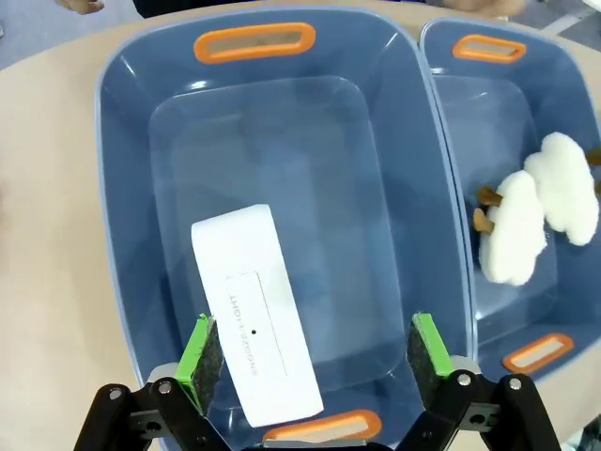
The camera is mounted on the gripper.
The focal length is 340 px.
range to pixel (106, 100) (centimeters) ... 17
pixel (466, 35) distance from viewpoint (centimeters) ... 21
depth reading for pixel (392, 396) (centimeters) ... 23
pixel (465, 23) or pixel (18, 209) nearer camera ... pixel (465, 23)
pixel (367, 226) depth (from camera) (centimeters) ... 27
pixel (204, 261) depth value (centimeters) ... 18
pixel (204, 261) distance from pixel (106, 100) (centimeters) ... 11
